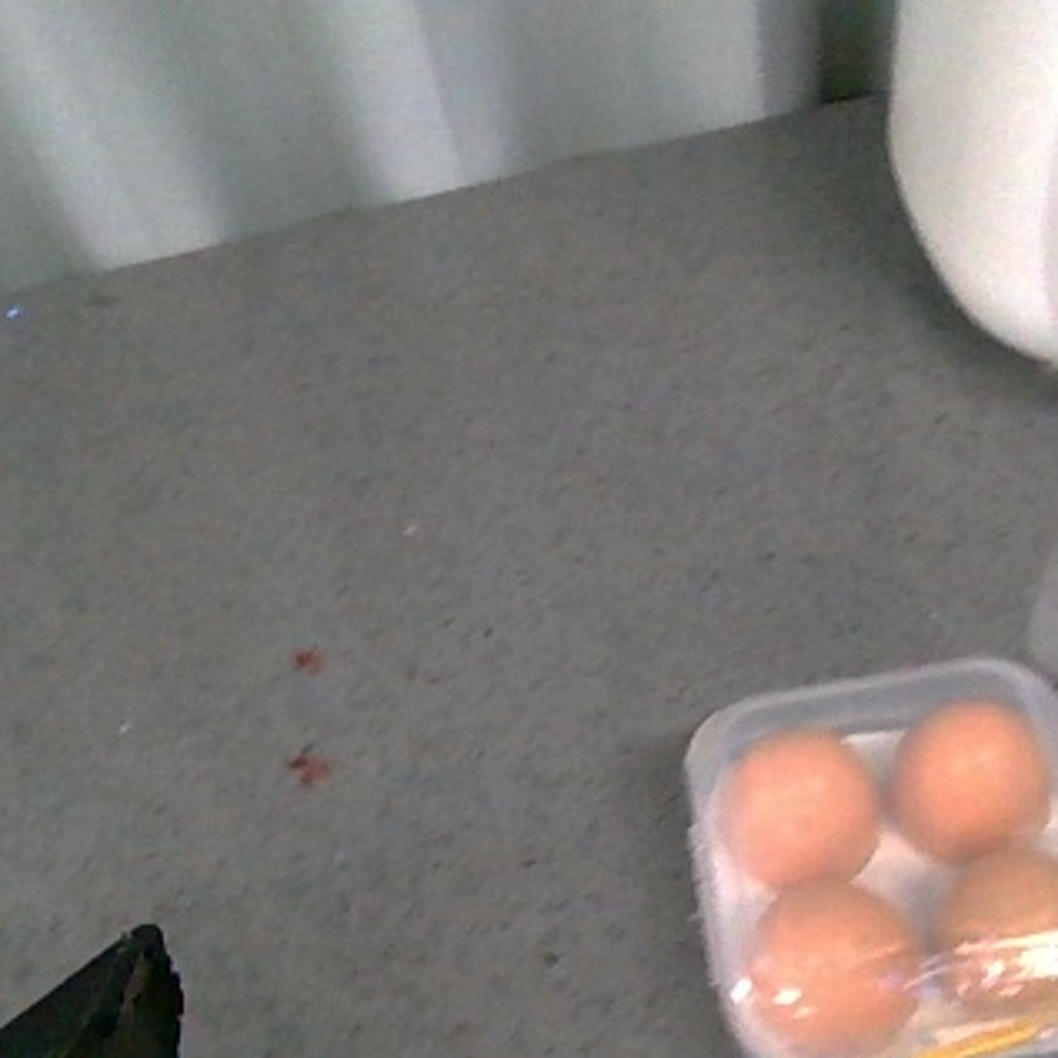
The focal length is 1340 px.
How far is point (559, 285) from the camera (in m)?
0.596
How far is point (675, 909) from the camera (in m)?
0.390
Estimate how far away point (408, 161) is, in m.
0.644
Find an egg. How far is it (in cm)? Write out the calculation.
Position in the image: (969, 775)
Edge pixels: (893, 806), (1040, 751)
Apparent span = sqrt((1040 - 893)**2 + (806 - 751)**2) = 157 px
Actual span ~ 3.9 cm
Distance from the camera = focal length * actual span / apparent span = 1340 * 3.9 / 157 = 33.3 cm
